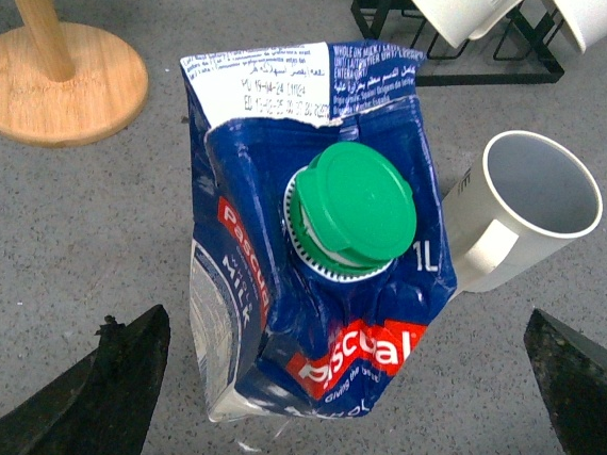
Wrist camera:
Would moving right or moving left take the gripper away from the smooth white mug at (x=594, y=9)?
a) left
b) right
a

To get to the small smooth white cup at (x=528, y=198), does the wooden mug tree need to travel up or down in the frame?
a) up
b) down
b

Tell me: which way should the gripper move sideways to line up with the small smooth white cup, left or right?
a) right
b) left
a

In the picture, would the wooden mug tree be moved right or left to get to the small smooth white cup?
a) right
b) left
a

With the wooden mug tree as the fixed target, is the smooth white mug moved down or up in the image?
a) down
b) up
a

